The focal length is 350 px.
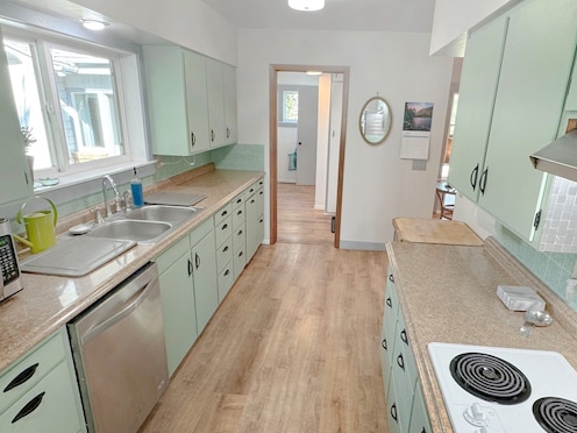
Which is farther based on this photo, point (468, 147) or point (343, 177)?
point (343, 177)

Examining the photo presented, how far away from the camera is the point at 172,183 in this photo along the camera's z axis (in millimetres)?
3503

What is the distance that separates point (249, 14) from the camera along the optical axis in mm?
3585

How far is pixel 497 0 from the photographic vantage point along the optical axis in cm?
147

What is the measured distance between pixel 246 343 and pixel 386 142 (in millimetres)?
2810

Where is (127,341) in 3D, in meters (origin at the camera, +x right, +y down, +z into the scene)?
(-0.77, 0.61, 1.76)

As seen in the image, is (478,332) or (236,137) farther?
(236,137)

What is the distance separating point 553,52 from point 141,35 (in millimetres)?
2482

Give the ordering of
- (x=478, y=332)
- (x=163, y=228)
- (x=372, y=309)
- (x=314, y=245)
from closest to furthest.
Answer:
(x=478, y=332)
(x=163, y=228)
(x=372, y=309)
(x=314, y=245)

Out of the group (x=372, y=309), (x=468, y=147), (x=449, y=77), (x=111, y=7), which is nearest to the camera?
(x=468, y=147)

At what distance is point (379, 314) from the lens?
311 cm

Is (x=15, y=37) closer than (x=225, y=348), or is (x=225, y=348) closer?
(x=15, y=37)

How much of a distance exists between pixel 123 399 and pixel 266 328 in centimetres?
132

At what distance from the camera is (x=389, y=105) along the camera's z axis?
408 centimetres

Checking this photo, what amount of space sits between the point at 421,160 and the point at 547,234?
3.27m

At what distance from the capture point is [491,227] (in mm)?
2134

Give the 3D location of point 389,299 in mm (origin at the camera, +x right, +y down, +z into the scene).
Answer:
(622, 513, 2112)

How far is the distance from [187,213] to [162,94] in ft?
3.51

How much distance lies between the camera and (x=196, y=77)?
3.24 metres

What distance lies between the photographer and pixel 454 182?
1.90 m

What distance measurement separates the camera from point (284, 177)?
853 cm

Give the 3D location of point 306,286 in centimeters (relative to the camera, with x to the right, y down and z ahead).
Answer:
(20, 73, 363)

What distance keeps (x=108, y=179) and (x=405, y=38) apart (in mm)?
3316
